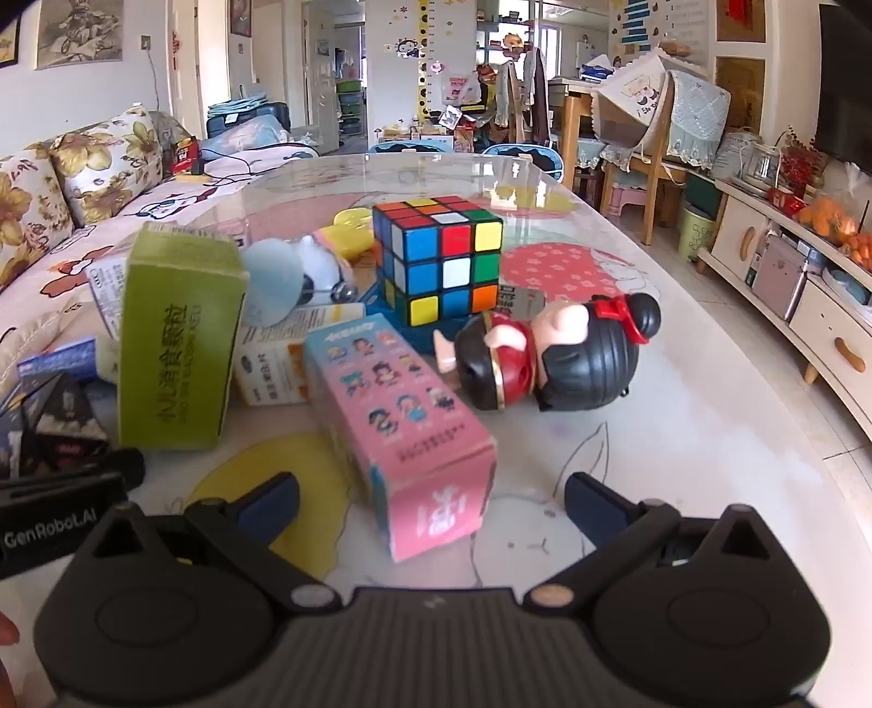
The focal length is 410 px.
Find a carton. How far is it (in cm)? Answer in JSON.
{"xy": [267, 360], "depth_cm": 16.3}
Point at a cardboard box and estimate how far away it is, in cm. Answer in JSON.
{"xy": [422, 456], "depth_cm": 10.3}
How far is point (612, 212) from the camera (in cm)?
181.6
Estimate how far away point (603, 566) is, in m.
0.062
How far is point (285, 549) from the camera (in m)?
0.123
